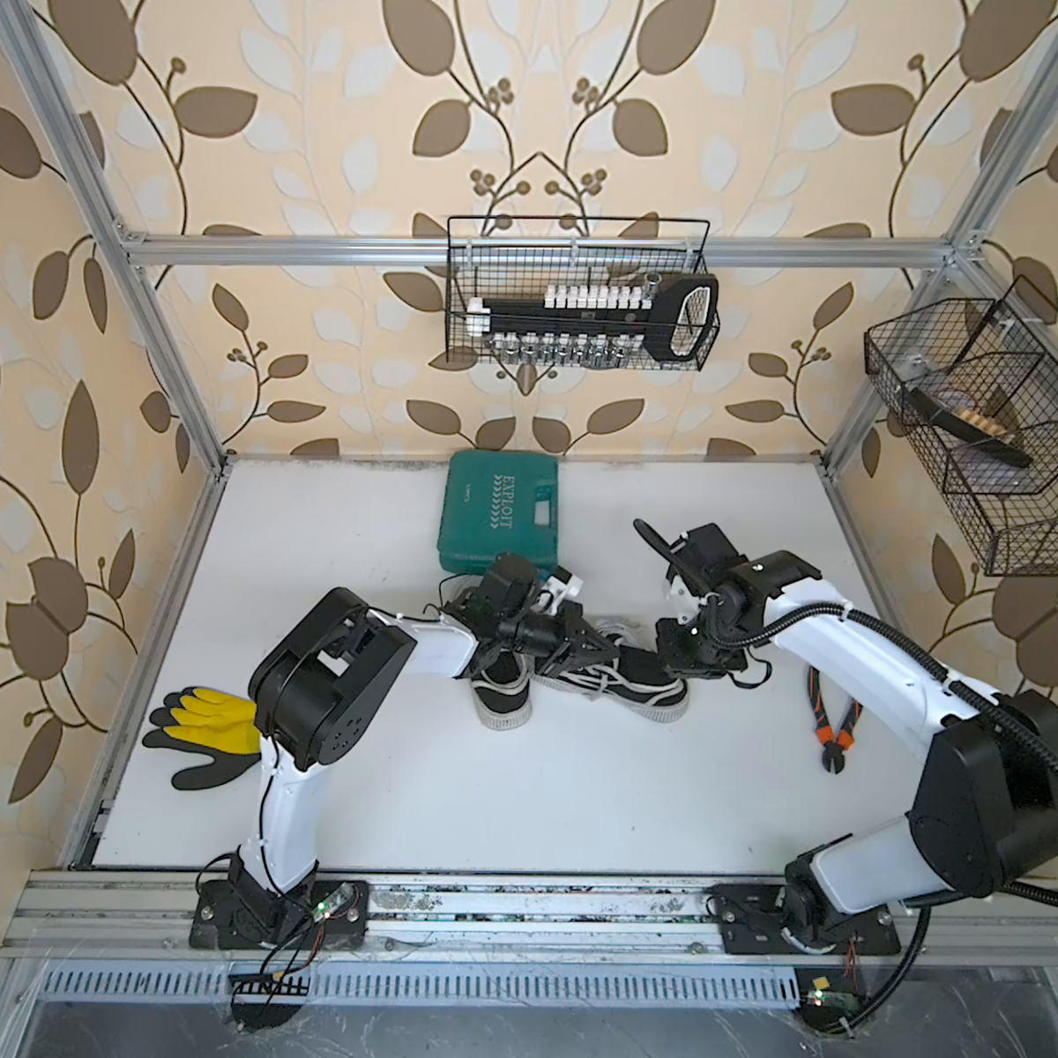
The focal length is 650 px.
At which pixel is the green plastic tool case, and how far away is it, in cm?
(498, 504), 109.2 cm
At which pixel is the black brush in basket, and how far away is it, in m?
(959, 413), 0.765 m
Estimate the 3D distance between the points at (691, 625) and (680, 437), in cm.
57.7
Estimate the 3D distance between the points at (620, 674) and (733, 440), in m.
0.599
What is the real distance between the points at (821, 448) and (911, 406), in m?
0.491
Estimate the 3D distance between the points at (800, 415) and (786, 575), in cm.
69.9
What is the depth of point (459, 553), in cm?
102.8
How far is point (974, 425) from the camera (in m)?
0.762
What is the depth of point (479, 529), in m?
1.066
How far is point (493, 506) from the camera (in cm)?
109.1
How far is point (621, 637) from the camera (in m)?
0.903
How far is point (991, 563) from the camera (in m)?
0.679
